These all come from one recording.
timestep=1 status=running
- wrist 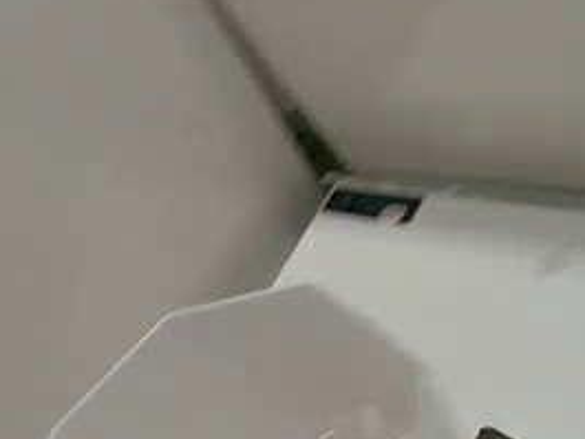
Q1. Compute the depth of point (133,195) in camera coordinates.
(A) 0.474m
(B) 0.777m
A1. (B)

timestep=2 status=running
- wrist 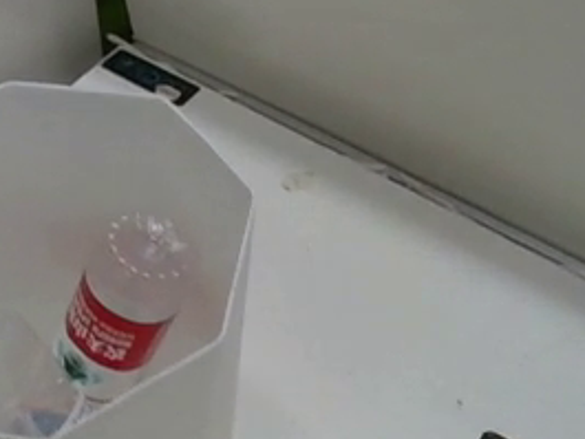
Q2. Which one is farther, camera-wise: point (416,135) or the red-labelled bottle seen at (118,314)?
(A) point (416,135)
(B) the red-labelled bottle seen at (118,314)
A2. (A)

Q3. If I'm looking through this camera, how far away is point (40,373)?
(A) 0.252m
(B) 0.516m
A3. (B)

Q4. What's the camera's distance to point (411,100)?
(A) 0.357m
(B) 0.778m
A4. (B)

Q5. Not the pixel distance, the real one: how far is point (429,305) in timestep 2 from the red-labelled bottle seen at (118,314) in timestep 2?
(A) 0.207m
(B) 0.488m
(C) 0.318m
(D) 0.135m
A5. (C)

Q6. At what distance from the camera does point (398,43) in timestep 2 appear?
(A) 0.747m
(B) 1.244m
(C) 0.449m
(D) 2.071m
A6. (A)

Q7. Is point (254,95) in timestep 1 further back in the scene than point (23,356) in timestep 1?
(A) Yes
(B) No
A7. (A)

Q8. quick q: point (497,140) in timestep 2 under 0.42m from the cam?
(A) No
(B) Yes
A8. (A)

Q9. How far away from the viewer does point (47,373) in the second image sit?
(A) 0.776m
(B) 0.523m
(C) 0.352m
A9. (B)

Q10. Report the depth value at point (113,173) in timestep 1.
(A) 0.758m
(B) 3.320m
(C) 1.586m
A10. (A)

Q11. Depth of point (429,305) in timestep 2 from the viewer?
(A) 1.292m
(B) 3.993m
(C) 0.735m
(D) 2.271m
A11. (C)

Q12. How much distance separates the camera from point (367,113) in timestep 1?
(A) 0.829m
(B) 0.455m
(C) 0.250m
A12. (A)

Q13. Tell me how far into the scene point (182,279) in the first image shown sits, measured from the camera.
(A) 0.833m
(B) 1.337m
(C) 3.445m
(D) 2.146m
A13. (A)

